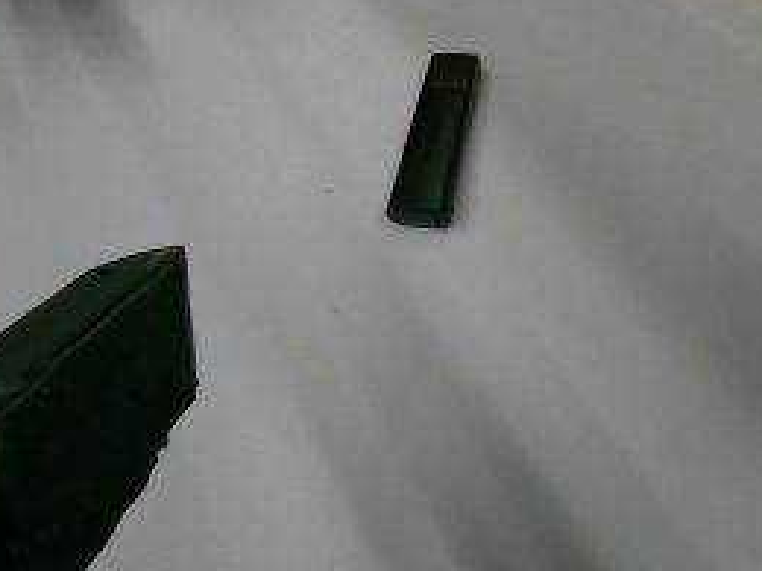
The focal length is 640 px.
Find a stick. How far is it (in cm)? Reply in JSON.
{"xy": [435, 139], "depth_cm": 18.7}
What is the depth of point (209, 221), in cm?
19.5
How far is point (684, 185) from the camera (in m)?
0.177
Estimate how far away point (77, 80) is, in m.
0.238
